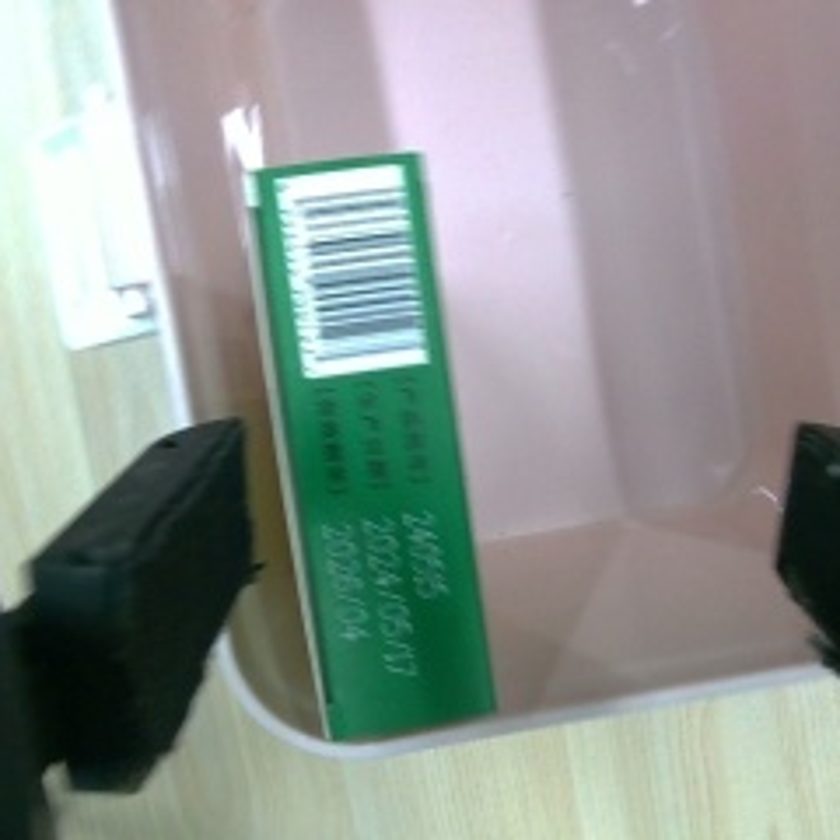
[request] Considering the gripper fingers open to 5.4 centimeters, is the small green carton located at (362, 393) narrow enough to fit between them? Reply YES or NO.
[reply] YES.
[request] what sideways direction should the box located at (761, 187) move in to be centred in the image horizontally?
[reply] Left.
[request] Moving the small green carton located at (362, 393) toward the box located at (761, 187): up or down, as seen in the picture?
[reply] Up.
[request] is the small green carton located at (362, 393) left or right of the box located at (761, 187) in this picture?
[reply] Left.
[request] Moving the small green carton located at (362, 393) so it sits at the box located at (761, 187): farther from the camera, or closer to the camera?
[reply] Farther.
